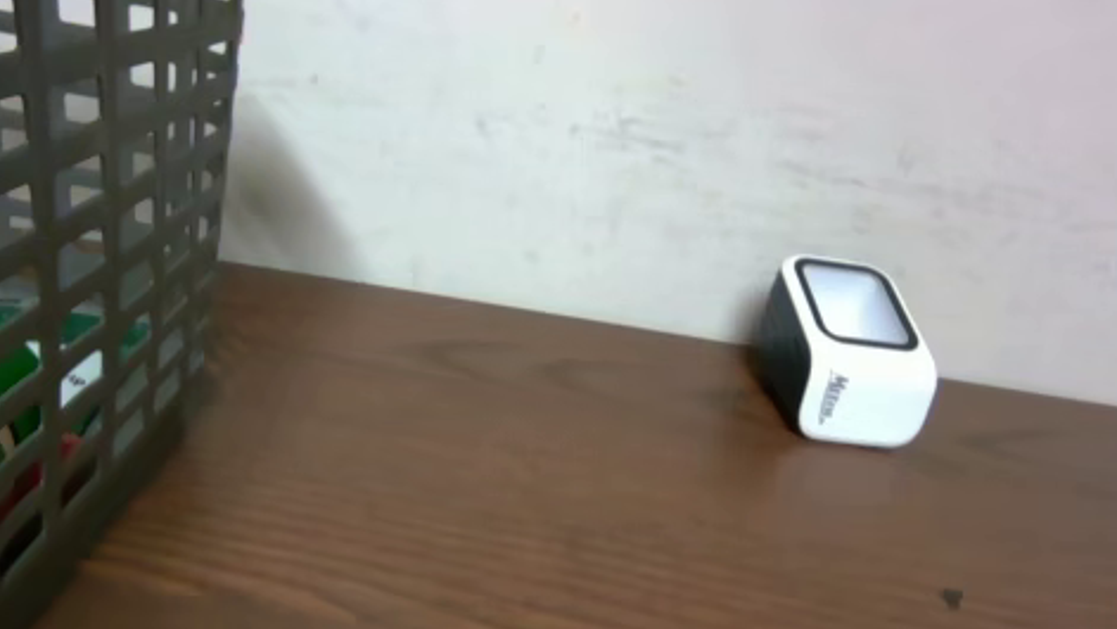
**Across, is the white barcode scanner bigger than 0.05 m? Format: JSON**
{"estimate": true}

